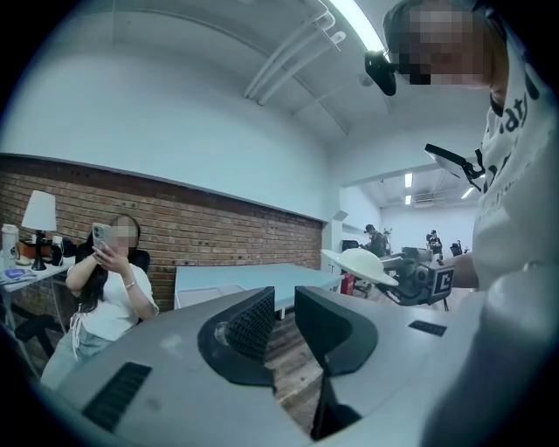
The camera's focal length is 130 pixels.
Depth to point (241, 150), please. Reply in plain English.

The camera is 124 centimeters from point (241, 150).

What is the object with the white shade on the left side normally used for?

Giving light

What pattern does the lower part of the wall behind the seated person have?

It has a pattern of reddish-brown bricks.

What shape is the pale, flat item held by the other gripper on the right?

Round, like a disc

